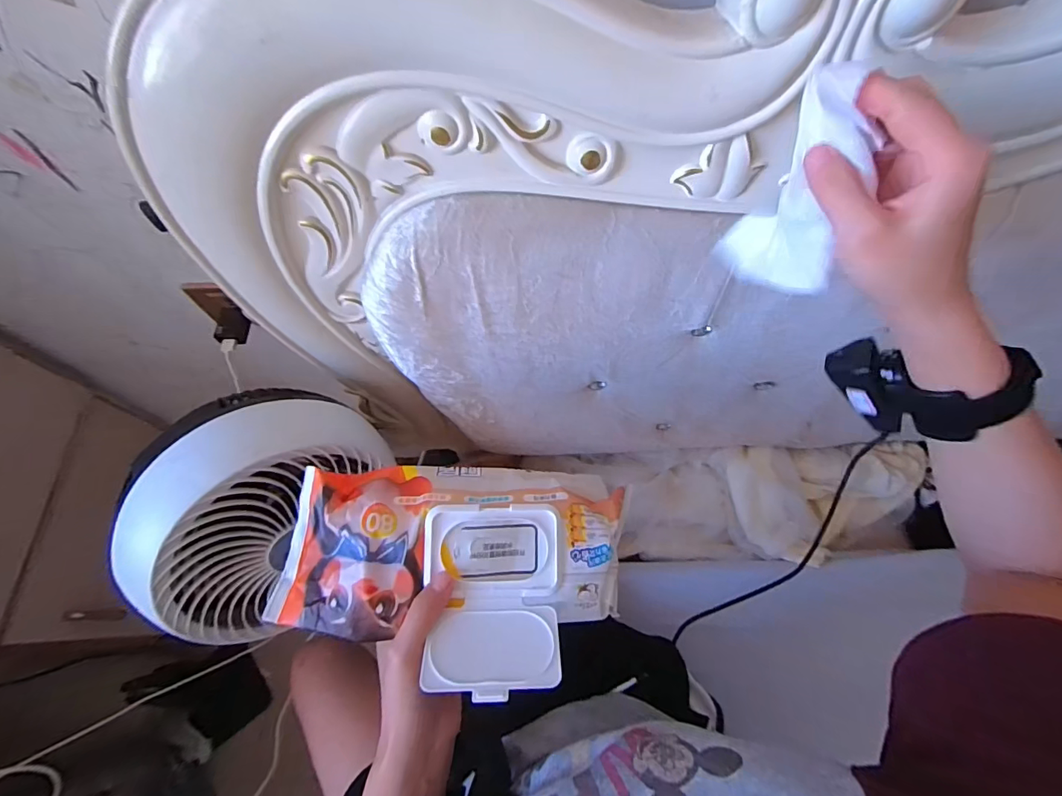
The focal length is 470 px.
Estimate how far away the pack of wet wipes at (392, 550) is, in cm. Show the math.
Edges: (262, 612), (616, 612)
Actual span ≈ 25.5 cm
Apparent span = 616 − 262 = 354 px
Depth = focal length × actual span / apparent span = 470 × 25.5 / 354 = 33.9 cm
